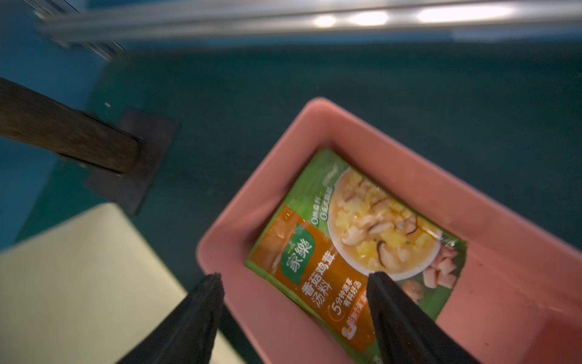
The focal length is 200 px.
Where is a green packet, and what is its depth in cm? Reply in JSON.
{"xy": [340, 231], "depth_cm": 18.7}
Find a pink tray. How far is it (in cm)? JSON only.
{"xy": [512, 312], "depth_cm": 16.1}
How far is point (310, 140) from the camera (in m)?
0.19
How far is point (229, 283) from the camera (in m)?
0.16
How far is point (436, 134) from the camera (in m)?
0.22
